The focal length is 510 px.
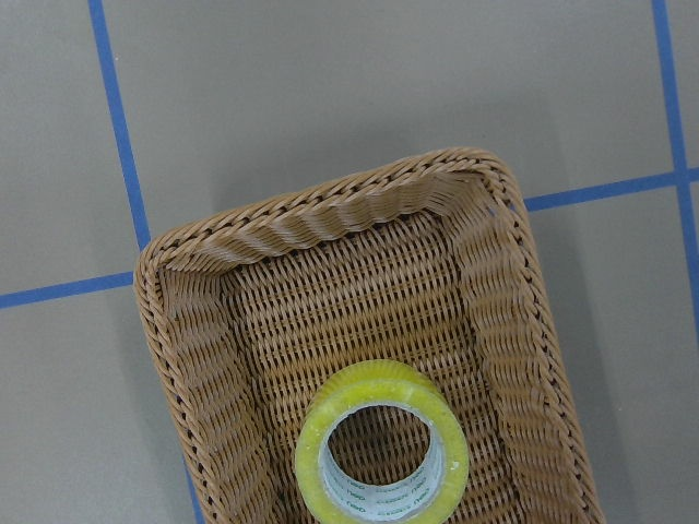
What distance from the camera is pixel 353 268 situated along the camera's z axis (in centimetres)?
37.3

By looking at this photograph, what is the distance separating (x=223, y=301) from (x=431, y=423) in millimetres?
171

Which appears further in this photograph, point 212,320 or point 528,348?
point 212,320

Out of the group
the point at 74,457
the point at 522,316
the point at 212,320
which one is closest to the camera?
the point at 522,316

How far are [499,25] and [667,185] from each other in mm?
171

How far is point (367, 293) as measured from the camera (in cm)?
37.2

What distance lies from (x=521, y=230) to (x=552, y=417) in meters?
0.123

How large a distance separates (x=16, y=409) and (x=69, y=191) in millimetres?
175

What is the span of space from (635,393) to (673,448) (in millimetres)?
53

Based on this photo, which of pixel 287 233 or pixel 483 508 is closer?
pixel 287 233

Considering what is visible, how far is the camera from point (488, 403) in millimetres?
376

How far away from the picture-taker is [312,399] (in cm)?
37.1

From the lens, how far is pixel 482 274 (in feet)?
1.146

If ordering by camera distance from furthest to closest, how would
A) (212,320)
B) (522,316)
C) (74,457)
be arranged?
(74,457)
(212,320)
(522,316)

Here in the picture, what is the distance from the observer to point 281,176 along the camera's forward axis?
37.6 cm

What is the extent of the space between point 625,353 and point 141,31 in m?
0.431

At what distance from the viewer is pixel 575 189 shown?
14.74 inches

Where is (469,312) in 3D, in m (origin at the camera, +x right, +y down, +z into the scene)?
(0.088, 0.036, 0.372)

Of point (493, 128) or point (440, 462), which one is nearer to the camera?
point (440, 462)

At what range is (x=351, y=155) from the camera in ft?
1.228

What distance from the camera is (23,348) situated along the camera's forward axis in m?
0.389

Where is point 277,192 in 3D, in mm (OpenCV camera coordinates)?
(-53, -53, 377)

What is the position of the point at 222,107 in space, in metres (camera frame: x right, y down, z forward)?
(-0.094, -0.116, 0.374)
